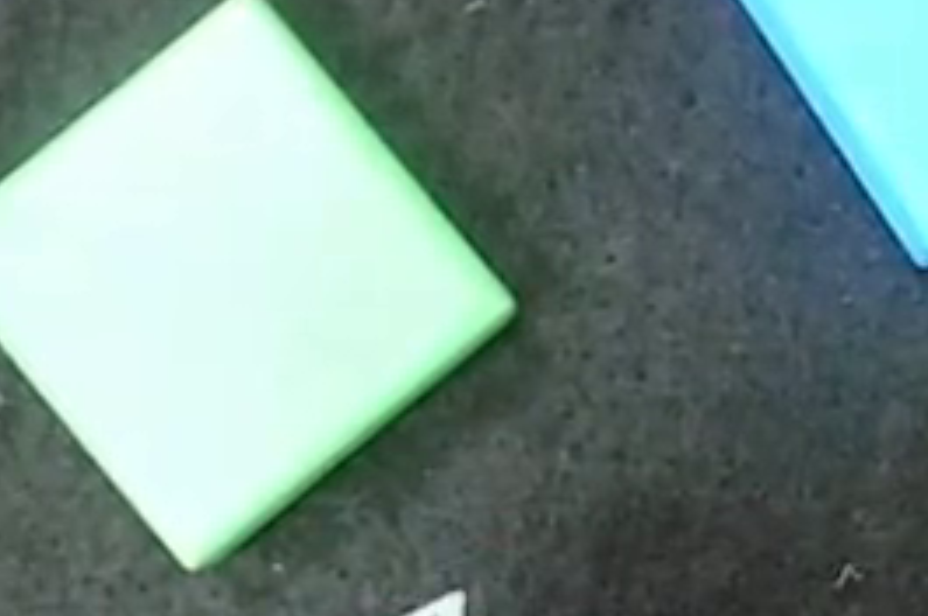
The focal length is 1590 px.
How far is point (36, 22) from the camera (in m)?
0.14
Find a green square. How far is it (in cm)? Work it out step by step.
Position in the image: (218, 274)
Edge pixels: (85, 115), (358, 444)
Apparent span = √((358 − 85)² + (444 − 115)²) = 428 px
Physical span ≈ 3.5 cm
Depth = focal length × physical span / apparent span = 1590 × 3.5 / 428 = 13.0 cm
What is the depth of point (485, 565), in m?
0.14
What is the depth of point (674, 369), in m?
0.14
